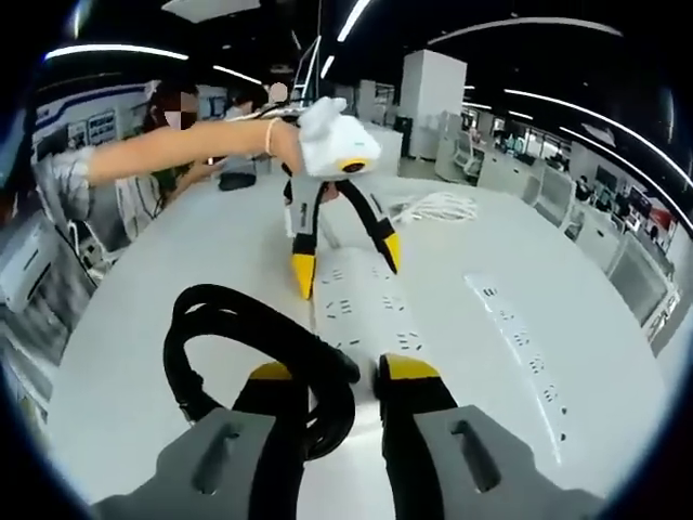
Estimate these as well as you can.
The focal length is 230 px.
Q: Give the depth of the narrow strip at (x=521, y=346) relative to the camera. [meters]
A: Around 0.199 meters.
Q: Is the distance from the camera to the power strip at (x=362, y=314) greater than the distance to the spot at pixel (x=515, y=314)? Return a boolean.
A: False
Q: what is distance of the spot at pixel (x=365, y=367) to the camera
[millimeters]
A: Approximately 159 millimeters.
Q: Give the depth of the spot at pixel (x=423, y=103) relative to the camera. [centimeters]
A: Depth: 339.6 centimeters.
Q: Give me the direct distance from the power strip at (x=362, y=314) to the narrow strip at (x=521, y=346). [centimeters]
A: They're about 20.3 centimeters apart.
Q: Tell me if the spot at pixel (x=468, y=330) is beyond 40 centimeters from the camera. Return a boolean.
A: False
